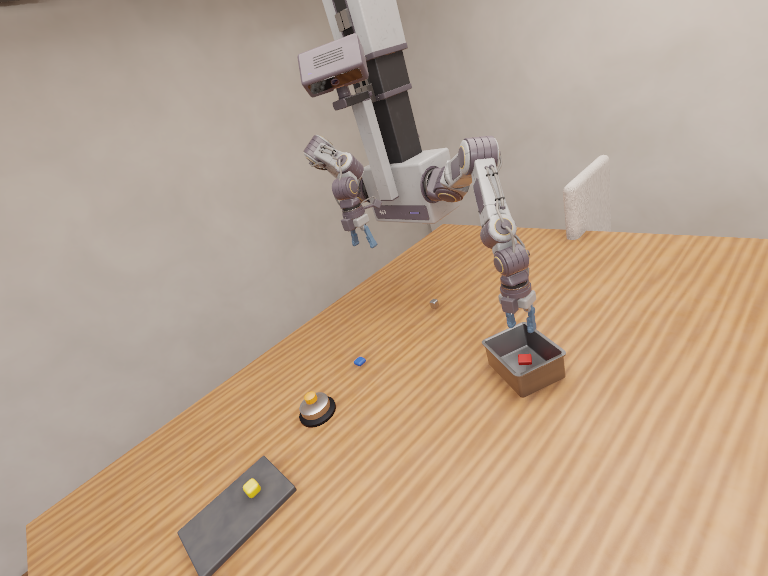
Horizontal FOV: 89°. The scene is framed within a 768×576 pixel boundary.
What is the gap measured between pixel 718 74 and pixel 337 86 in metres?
1.977

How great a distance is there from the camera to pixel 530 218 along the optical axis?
3003mm

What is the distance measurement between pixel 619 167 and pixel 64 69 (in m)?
3.043

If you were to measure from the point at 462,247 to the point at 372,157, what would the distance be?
27.51 inches

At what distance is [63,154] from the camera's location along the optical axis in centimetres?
192.3

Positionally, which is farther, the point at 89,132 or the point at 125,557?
the point at 89,132

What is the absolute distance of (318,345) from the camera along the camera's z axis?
1435 millimetres

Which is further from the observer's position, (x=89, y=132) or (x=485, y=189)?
(x=89, y=132)

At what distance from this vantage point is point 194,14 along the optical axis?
2212 millimetres

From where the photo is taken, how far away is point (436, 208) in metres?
1.290

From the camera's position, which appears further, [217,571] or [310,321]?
[310,321]

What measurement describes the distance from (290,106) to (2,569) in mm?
3077

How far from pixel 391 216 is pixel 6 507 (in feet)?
8.019

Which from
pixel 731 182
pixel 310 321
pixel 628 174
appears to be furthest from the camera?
pixel 628 174

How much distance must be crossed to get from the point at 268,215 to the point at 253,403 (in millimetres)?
1730

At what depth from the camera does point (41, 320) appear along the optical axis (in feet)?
6.440

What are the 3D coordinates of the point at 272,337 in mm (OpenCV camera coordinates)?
(-818, 363, 2865)

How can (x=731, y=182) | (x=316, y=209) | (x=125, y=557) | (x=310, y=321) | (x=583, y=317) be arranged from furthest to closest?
(x=316, y=209), (x=731, y=182), (x=310, y=321), (x=583, y=317), (x=125, y=557)

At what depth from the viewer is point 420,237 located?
3.796m

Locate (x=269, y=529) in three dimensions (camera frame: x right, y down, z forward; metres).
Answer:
(-0.250, 0.528, 0.854)

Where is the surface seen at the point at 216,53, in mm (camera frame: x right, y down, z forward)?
(-995, -1393, 2320)

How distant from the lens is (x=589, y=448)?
2.621 feet

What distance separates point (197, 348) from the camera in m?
2.509
